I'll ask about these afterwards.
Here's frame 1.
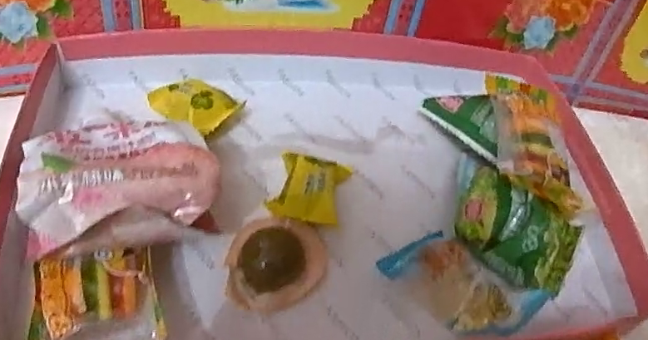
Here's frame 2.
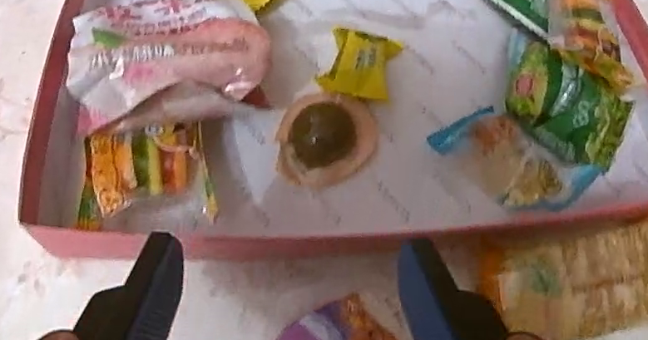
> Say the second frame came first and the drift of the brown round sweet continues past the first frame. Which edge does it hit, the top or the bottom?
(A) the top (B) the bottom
B
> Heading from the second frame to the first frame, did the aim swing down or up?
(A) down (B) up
B
